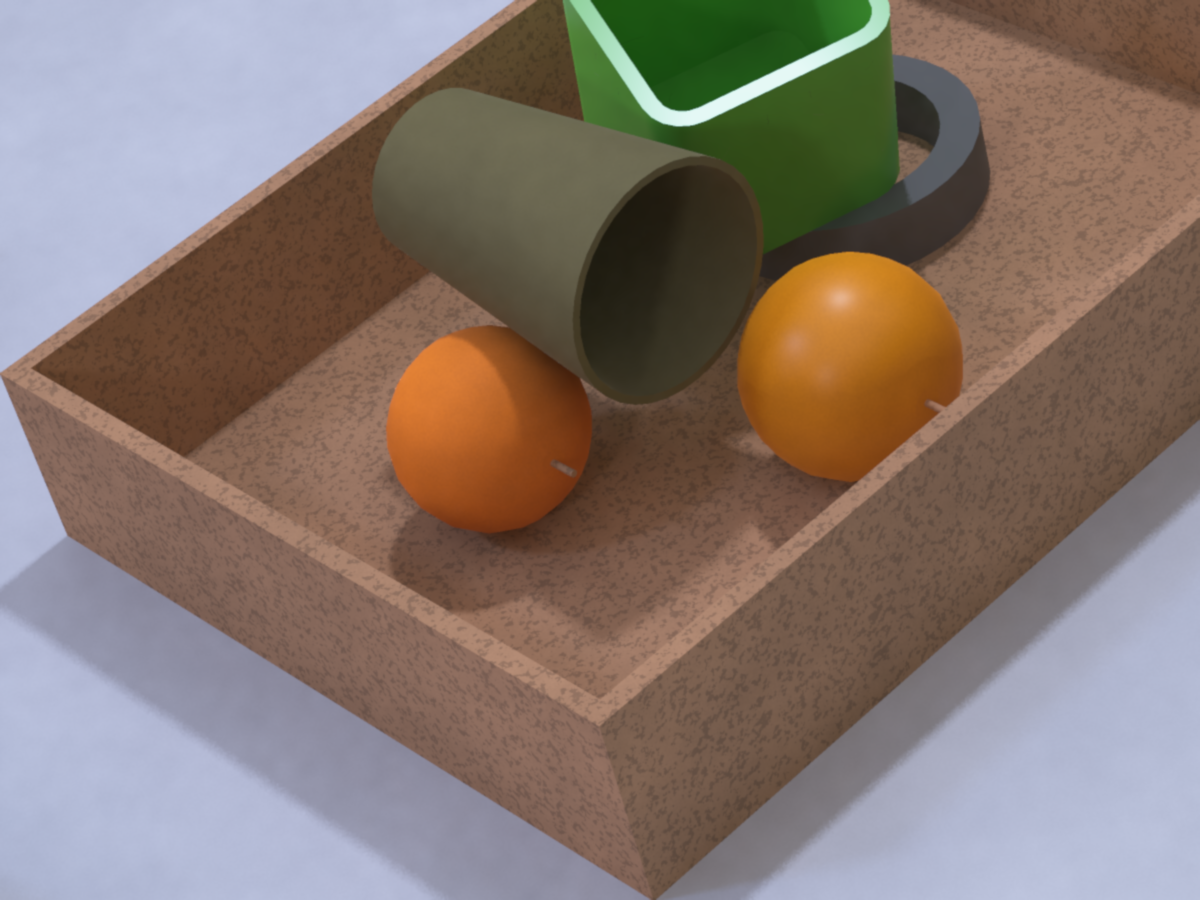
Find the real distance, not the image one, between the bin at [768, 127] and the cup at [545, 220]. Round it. About 0.1 meters
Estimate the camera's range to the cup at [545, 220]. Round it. About 1.2 meters
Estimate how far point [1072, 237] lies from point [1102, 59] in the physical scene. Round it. About 0.1 meters
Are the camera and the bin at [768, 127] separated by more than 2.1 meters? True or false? False
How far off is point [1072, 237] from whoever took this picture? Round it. About 1.3 meters
